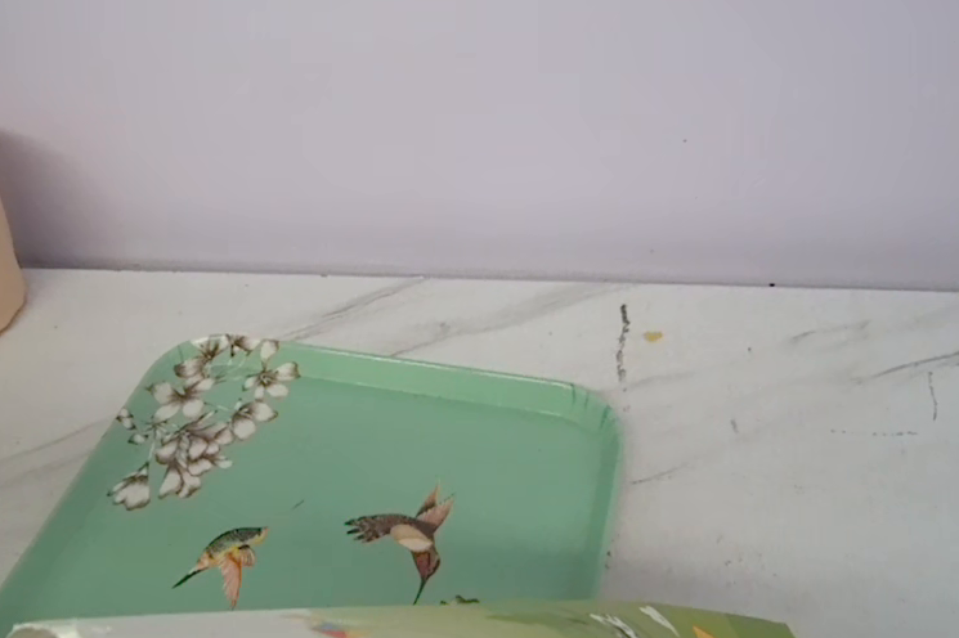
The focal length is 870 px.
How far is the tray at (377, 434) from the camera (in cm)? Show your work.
True span ≈ 33.0 cm
Edges: (58, 504), (619, 442)
Apparent span = √((619 - 58)² + (504 - 442)²) = 564 px
Depth = focal length · true span / apparent span = 870 · 33.0 / 564 = 50.9 cm
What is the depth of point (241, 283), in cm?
65.7
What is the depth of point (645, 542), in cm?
45.7
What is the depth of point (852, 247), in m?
0.568
